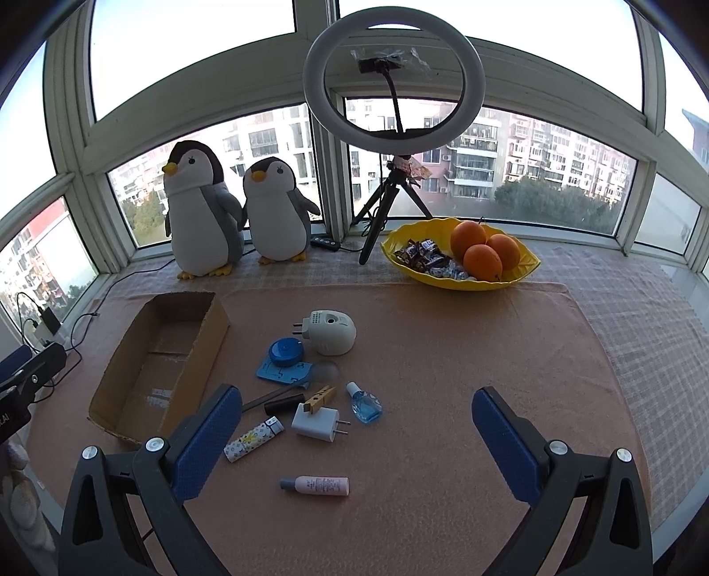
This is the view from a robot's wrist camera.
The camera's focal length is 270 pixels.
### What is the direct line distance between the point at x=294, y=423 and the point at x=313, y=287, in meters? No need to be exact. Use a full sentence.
In the real scene, the point at x=294, y=423 and the point at x=313, y=287 are separated by 0.26 metres, point to point.

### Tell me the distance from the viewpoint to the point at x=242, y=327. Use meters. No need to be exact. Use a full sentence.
The camera is separated from the point at x=242, y=327 by 0.43 metres.

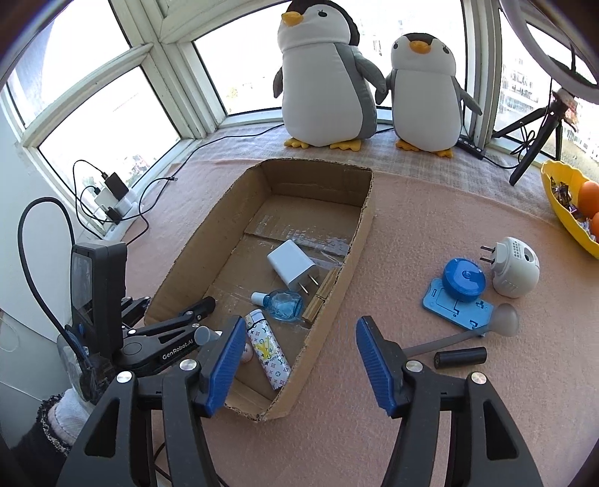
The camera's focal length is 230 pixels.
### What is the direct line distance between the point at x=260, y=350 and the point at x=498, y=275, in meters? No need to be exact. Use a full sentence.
In the real scene, the point at x=260, y=350 and the point at x=498, y=275 are separated by 0.25 metres, point to point.

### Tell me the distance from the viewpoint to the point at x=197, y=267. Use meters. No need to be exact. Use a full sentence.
The camera is separated from the point at x=197, y=267 by 0.26 metres.

